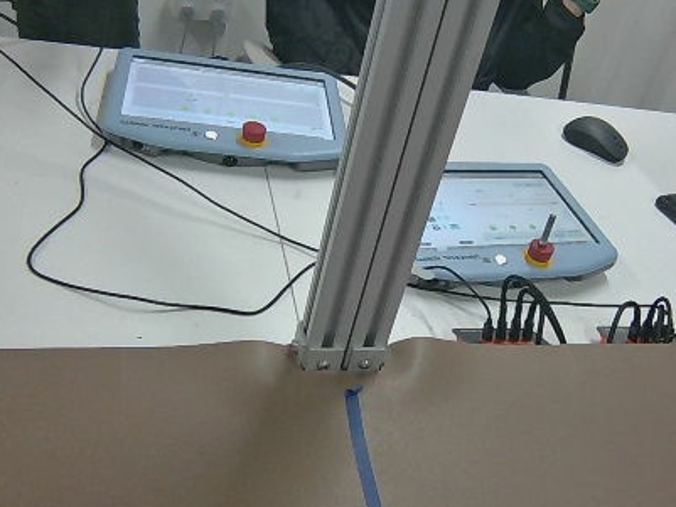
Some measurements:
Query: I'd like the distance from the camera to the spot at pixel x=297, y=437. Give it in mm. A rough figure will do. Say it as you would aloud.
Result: Five hundred forty-one millimetres
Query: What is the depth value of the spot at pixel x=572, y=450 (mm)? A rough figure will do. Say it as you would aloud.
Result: Five hundred seventy-eight millimetres
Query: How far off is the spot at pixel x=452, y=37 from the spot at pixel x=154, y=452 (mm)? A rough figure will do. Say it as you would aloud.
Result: Three hundred seventeen millimetres
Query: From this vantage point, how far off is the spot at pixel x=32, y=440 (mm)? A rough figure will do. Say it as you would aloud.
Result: Five hundred four millimetres
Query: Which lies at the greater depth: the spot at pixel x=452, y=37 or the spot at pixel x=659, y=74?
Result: The spot at pixel x=659, y=74
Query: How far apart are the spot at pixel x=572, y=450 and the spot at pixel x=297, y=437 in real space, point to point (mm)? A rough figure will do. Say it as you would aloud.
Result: Two hundred ten millimetres
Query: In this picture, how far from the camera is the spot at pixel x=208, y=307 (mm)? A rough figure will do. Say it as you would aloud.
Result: Seven hundred eighty-three millimetres
